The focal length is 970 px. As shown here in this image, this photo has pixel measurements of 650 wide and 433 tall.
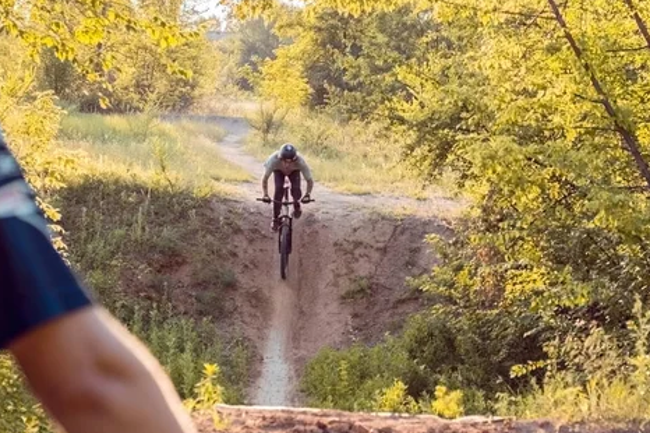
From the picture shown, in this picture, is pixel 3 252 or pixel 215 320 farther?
pixel 215 320

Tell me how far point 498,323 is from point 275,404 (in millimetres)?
3242

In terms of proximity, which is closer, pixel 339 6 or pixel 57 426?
pixel 57 426

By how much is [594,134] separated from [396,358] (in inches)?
219

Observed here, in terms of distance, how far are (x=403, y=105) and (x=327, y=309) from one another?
14.9ft

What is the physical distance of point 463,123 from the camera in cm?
1192

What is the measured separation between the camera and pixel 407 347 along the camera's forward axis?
14445 millimetres

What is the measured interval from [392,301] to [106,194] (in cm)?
557

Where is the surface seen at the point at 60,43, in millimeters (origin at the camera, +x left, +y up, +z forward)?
(1662, 1083, 6079)

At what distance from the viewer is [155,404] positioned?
88cm

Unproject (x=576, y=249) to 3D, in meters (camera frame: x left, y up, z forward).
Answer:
(-2.64, -0.34, 10.25)

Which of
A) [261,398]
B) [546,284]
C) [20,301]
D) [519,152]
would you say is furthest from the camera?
[261,398]

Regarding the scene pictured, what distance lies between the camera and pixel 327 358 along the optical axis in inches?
561

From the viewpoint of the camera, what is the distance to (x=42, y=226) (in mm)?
895

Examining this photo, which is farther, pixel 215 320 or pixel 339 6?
pixel 215 320

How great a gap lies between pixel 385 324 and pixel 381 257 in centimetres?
156

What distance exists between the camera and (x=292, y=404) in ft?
44.5

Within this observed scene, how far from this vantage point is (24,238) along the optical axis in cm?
86

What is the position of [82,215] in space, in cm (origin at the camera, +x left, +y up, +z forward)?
(427, 1, 1708)

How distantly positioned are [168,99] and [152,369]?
31656 mm

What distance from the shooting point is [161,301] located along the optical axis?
51.9 ft

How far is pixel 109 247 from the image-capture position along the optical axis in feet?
53.6

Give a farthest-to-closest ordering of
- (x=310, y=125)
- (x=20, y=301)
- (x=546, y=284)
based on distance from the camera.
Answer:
(x=310, y=125) > (x=546, y=284) > (x=20, y=301)
